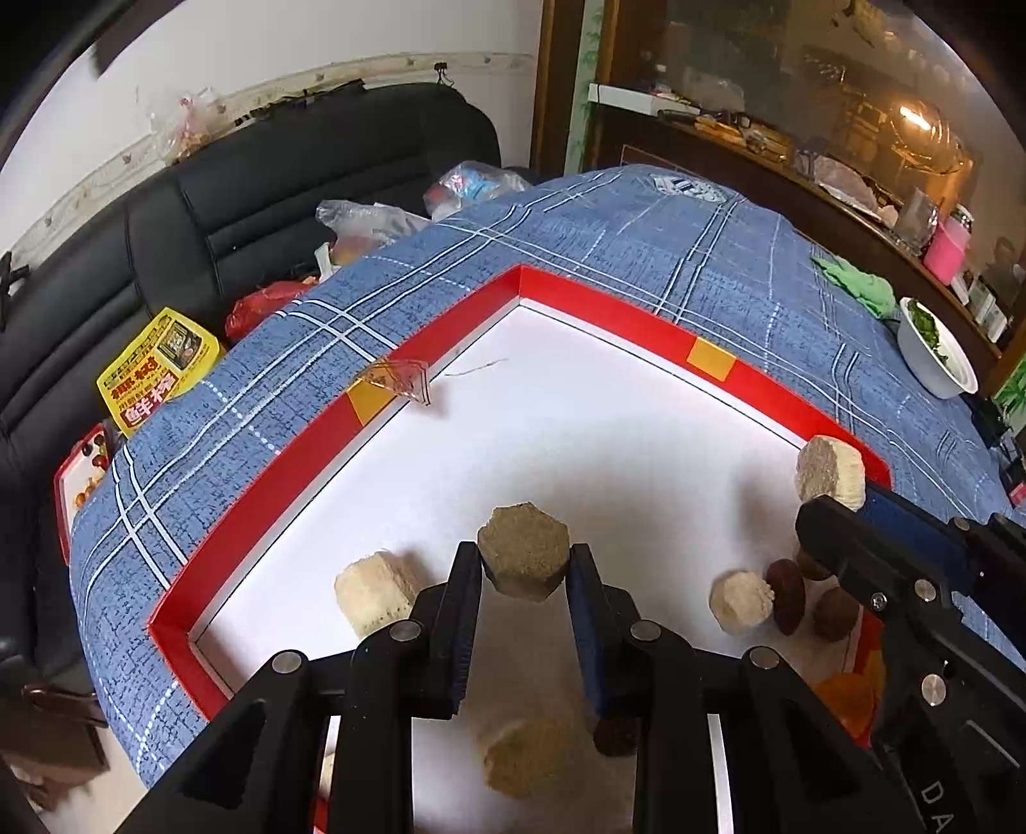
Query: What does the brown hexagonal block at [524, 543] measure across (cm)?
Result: ~2.7 cm
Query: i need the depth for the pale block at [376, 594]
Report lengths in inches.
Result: ~4.2 in
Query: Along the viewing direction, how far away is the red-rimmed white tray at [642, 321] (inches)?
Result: ~7.9 in
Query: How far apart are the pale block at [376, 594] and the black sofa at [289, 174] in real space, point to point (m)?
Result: ~1.020 m
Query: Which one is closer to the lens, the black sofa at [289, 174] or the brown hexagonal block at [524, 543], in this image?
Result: The brown hexagonal block
